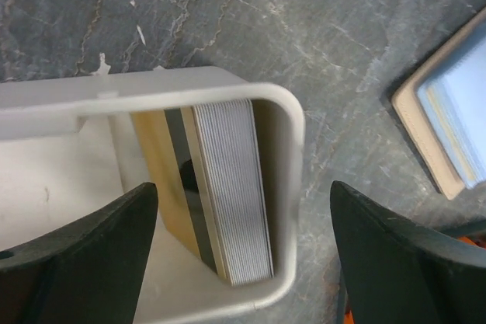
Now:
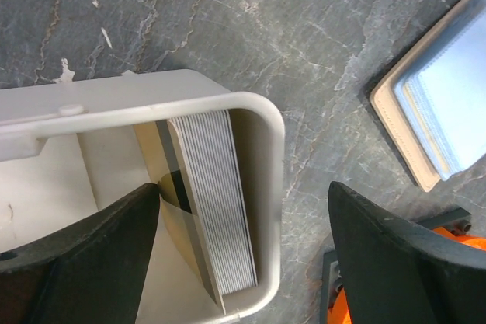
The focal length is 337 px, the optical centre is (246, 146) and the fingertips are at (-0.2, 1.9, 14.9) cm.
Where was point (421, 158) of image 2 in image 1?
[445, 164]
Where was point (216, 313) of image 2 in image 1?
[232, 303]
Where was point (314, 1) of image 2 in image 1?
[338, 4]
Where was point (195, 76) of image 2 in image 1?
[221, 71]
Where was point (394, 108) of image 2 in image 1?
[416, 111]
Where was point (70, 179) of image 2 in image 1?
[100, 167]
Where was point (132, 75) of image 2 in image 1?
[162, 70]
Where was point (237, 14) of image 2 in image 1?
[264, 15]
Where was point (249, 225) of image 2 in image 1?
[268, 219]
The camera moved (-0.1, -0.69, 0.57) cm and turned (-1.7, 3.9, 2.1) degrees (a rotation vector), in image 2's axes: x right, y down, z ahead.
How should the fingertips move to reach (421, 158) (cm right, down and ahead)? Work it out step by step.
Match in image 1: (445, 164)
Lens distortion: small
Without the rotation = (445, 164) rotated by (1.7, -3.9, -2.1) degrees = (415, 147)
Disparity in y = 147 - 158 = -11 px
Pixels from centre = 147 - 146 = 1 px
Depth = (focal length * move down - pixels from centre * move ahead) / disparity = (337 * (-0.69) - 1 * 0.57) / (-11) = (-232.53 - 0.57) / (-11) = -233.1 / (-11) = 21.2 cm
Right of the camera: about 11.1 cm
Down from the camera: about 0.7 cm
From the fingertips = (right, down, depth) - fingertips = (11.1, 0.7, 21.2) - (-0.2, 1.9, 14.9) = (11.3, -1.2, 6.3) cm
Would closing now pinch that exact spot? no
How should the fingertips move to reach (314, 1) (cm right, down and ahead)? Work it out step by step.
Match in image 1: (338, 4)
Lens distortion: small
Without the rotation = (338, 4) rotated by (1.7, -3.9, -2.1) degrees = (309, -8)
Disparity in y = -8 - 1 = -9 px, too small to triangulate
Depth by eye: about 15.5 cm
Right of the camera = (x - centre x) * depth / focal length = (314 - 246) * 15.5 / 337 = 3.1 cm
Down from the camera = (y - centre y) * depth / focal length = (1 - 146) * 15.5 / 337 = -6.7 cm
From the fingertips = (right, down, depth) - fingertips = (3.1, -6.7, 15.5) - (-0.2, 1.9, 14.9) = (3.3, -8.6, 0.6) cm
Would closing now pinch that exact spot? no
